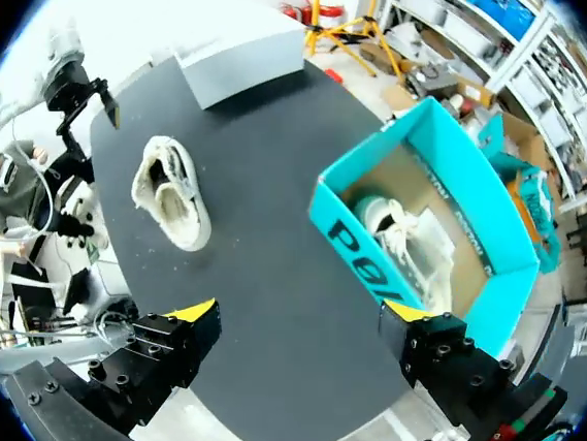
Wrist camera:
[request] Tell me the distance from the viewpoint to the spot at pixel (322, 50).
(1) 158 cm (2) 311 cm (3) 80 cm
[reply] (1) 158 cm
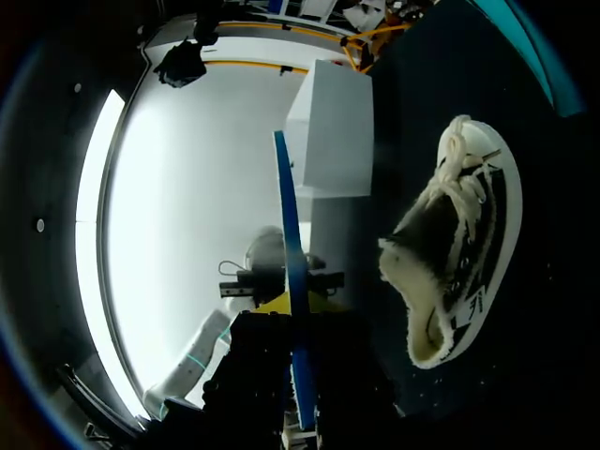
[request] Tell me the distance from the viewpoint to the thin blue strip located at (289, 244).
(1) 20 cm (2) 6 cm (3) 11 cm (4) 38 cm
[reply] (3) 11 cm
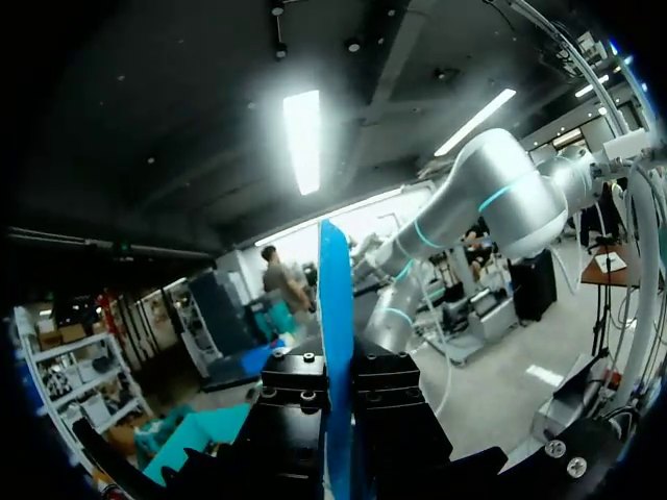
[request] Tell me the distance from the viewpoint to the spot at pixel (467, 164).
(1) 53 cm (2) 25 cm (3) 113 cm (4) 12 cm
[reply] (2) 25 cm
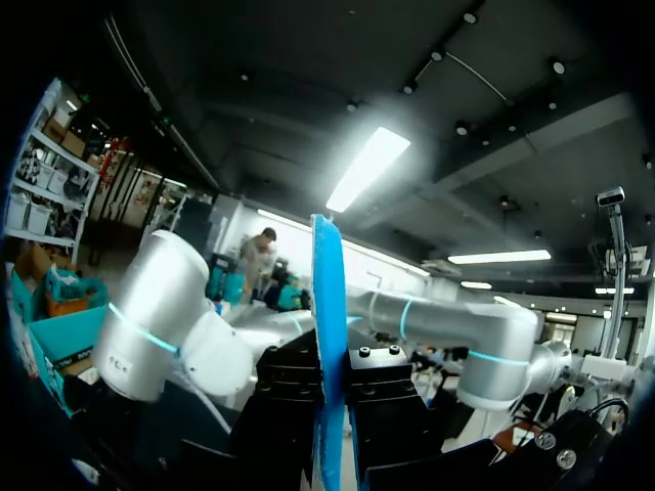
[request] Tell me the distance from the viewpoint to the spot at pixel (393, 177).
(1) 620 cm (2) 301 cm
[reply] (2) 301 cm
